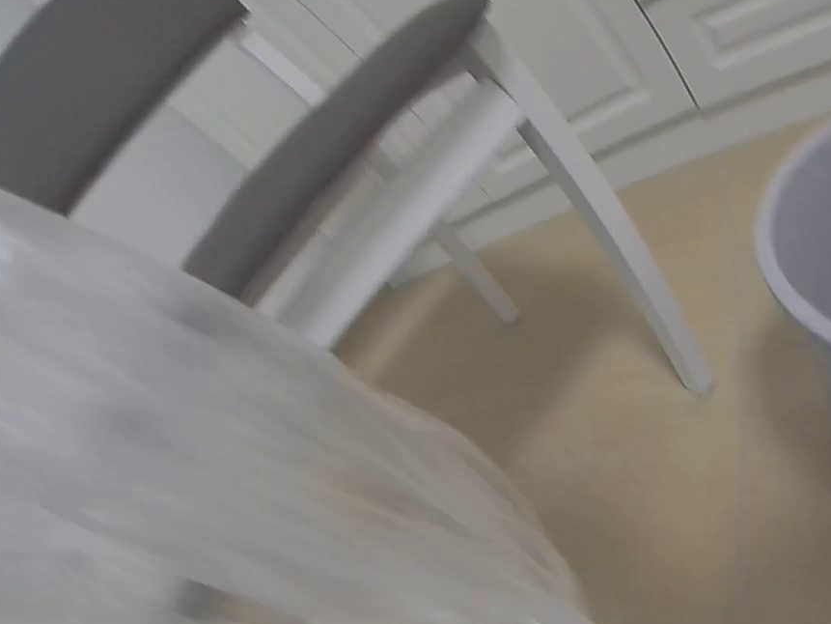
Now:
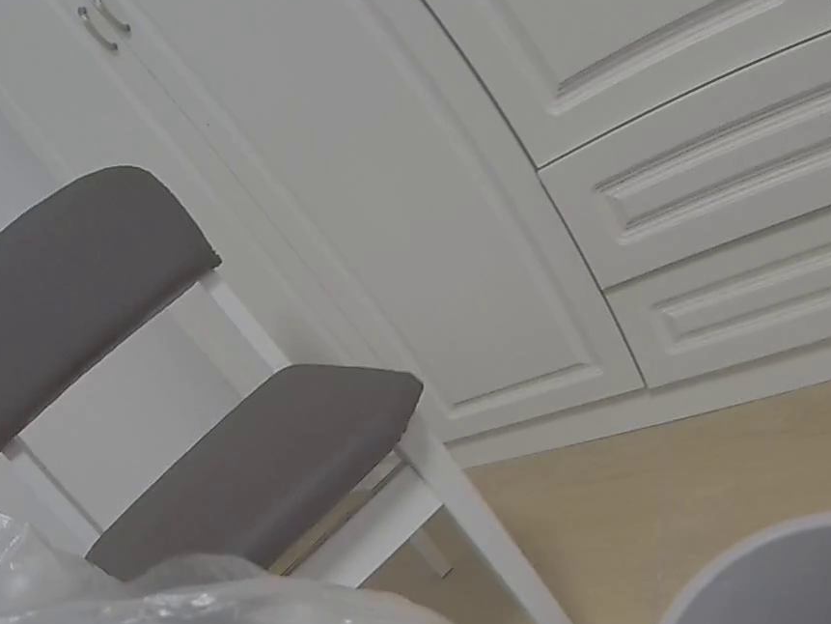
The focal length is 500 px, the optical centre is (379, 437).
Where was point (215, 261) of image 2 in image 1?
[243, 12]
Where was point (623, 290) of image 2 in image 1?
[661, 1]
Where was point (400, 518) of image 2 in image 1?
[485, 126]
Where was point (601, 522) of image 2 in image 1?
[668, 240]
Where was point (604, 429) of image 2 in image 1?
[658, 161]
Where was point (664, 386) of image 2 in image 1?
[714, 107]
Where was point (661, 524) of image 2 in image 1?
[729, 230]
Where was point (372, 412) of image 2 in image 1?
[446, 11]
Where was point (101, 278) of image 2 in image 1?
[130, 44]
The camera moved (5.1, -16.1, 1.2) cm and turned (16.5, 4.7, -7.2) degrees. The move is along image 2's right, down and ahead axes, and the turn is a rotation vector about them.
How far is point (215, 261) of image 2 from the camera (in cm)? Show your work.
In image 1: (243, 12)
Lens distortion: too large to triangulate
Depth ≈ 59.7 cm
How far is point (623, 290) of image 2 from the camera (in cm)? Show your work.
In image 1: (661, 1)
Lens distortion: too large to triangulate
Depth ≈ 62.5 cm
